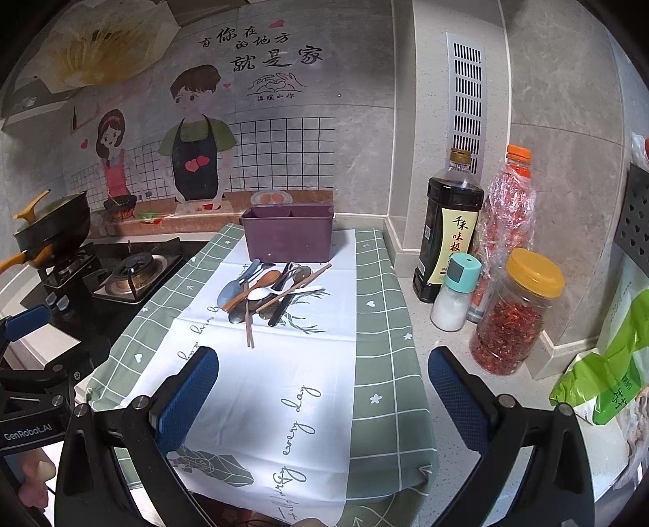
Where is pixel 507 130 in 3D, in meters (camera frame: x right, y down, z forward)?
(0.347, -0.273, 0.312)

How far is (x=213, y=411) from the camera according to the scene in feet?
0.788

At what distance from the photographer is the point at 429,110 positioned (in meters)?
0.328

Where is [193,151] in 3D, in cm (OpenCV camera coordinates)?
(-36.9, -35.0, 57.4)

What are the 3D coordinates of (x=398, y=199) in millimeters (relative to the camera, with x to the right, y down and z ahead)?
(166, -167, 516)

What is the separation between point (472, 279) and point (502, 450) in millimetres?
313

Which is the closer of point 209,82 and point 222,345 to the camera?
point 222,345

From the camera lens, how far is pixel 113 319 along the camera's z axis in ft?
1.153

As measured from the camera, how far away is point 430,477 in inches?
6.09

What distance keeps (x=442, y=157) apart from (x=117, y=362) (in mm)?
634

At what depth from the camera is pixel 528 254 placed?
0.782 ft

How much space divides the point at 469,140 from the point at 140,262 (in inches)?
29.11

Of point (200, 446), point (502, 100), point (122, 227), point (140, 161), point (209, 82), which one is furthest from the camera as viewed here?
point (122, 227)

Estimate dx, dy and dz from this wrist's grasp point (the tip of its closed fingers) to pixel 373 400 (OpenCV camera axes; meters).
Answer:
(0.056, 0.105, 0.124)

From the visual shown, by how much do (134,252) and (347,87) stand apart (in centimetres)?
73.0

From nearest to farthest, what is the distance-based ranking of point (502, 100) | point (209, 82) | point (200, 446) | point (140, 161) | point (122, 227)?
point (200, 446) < point (502, 100) < point (209, 82) < point (140, 161) < point (122, 227)

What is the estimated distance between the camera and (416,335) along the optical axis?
0.356 m

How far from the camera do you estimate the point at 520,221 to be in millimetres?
258

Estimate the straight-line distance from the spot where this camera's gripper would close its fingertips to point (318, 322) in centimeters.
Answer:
25.4

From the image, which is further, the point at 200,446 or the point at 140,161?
the point at 140,161

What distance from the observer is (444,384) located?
88 mm

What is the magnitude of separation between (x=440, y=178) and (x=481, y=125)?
15.4 cm

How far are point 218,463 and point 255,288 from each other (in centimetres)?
31.0

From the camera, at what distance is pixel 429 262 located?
0.385m

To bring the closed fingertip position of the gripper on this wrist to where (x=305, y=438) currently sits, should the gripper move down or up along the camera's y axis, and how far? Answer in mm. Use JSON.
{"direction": "down", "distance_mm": 132}

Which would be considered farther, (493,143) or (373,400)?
(493,143)

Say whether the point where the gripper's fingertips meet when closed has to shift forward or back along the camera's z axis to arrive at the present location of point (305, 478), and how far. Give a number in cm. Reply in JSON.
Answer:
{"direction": "forward", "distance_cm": 4.6}
